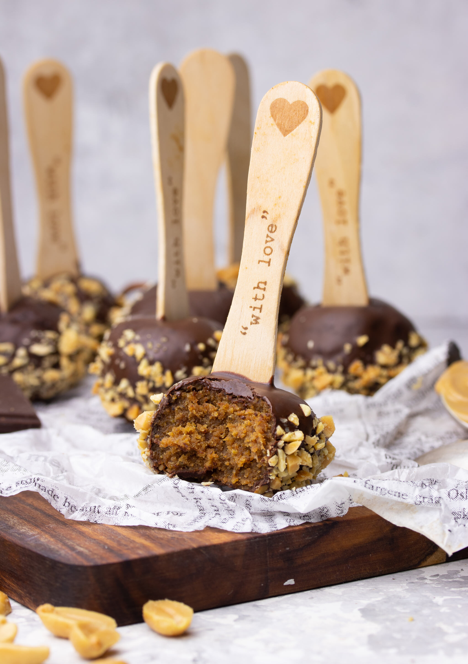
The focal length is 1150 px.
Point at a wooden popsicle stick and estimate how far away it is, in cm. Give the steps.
Location: (268, 225)
Edges: (242, 374), (295, 84)
Size in pixels = sqrt((295 - 242)^2 + (374 - 84)^2) = 295 px
Real size: about 6.9 cm
Depth = focal length * real size / size in pixels = 1150 * 6.9 / 295 = 26.9 cm
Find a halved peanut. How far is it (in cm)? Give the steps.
Location: (70, 619)
Edges: (39, 617), (116, 623)
Size in pixels = sqrt((116 - 39)^2 + (623 - 617)^2) = 77 px
Real size: about 1.6 cm
Depth = focal length * real size / size in pixels = 1150 * 1.6 / 77 = 23.9 cm
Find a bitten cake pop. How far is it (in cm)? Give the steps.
Location: (245, 361)
Edges: (224, 484), (294, 82)
Size in pixels = sqrt((294 - 224)^2 + (484 - 82)^2) = 408 px
Real size: about 9.5 cm
Depth = focal length * real size / size in pixels = 1150 * 9.5 / 408 = 26.8 cm
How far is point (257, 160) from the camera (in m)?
0.270
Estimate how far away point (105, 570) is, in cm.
23.4
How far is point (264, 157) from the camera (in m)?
0.269
